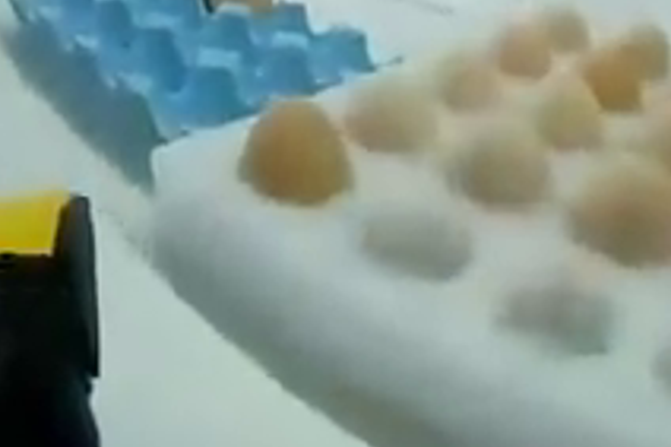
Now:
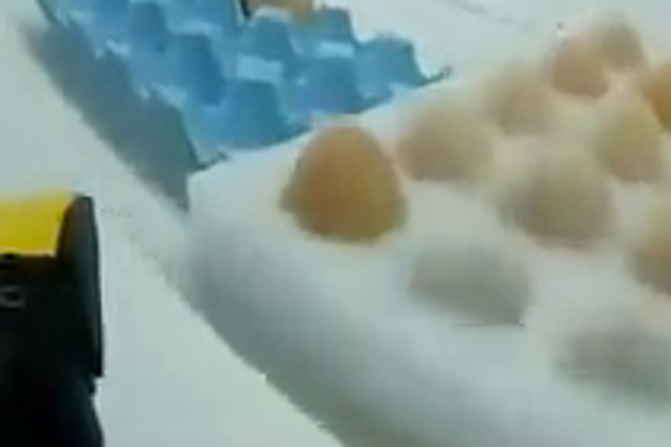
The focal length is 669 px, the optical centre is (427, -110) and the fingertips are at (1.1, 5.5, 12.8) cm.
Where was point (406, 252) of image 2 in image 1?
[356, 215]
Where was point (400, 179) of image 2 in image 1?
[347, 148]
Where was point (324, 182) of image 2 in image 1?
[277, 152]
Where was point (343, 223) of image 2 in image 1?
[296, 189]
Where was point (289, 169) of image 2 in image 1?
[243, 141]
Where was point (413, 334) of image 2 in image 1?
[367, 294]
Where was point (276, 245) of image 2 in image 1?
[235, 213]
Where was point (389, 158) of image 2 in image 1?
[337, 130]
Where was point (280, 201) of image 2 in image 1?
[236, 171]
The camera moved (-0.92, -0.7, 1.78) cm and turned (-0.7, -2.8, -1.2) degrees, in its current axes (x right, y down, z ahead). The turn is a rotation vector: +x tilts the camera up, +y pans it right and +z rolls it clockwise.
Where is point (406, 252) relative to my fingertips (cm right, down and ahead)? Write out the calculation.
Same point in image 1: (356, 215)
Lens distortion: too large to triangulate
Estimated depth: about 17.9 cm
Right of the camera: about -0.6 cm
Down from the camera: about 10.8 cm
From the fingertips = (right, down, depth) - fingertips = (-0.6, 10.8, 17.9) - (1.1, 5.5, 12.8) = (-1.7, 5.3, 5.1) cm
If I closed now, would that point be between the fingertips? no
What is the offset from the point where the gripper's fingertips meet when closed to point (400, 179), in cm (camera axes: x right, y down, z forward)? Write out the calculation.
Same point in image 1: (347, 148)
Lens distortion: too large to triangulate
Estimated depth: about 22.0 cm
Right of the camera: about -1.0 cm
Down from the camera: about 10.1 cm
From the fingertips = (right, down, depth) - fingertips = (-1.0, 10.1, 22.0) - (1.1, 5.5, 12.8) = (-2.1, 4.6, 9.2) cm
If I closed now, would that point be between the fingertips? no
